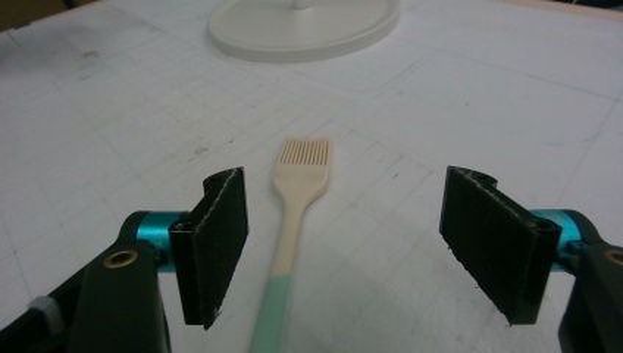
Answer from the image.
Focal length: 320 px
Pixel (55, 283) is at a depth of 15.4 cm.
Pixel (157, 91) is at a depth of 27.3 cm.
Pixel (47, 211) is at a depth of 18.8 cm.
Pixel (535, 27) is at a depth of 29.0 cm.
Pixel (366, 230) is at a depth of 15.9 cm.
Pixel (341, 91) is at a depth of 24.6 cm.
